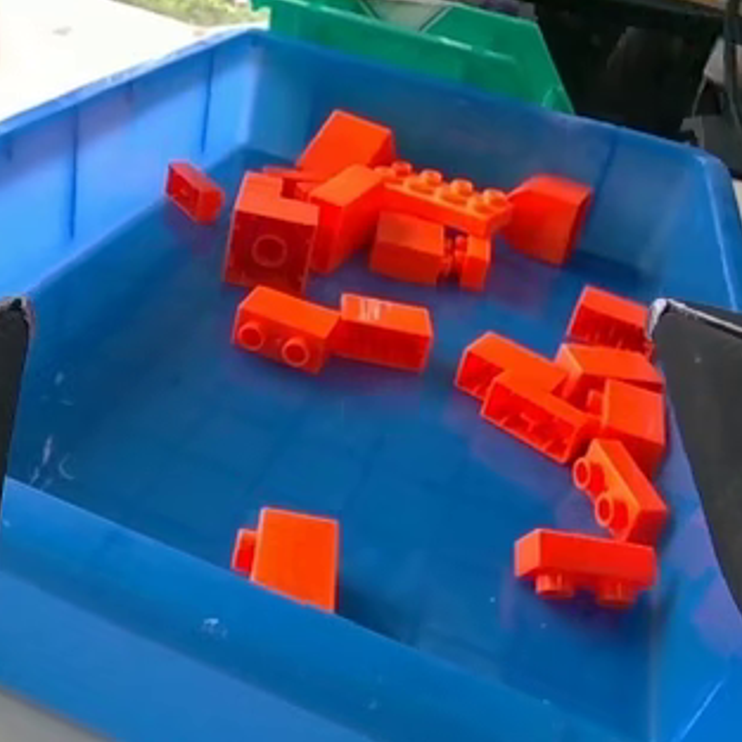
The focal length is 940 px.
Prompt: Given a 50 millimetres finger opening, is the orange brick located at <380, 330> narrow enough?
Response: yes

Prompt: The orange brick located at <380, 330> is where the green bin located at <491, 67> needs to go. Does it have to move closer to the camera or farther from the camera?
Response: closer

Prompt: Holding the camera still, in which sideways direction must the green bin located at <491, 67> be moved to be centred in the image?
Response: left

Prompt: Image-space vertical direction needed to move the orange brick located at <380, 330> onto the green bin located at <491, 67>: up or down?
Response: up

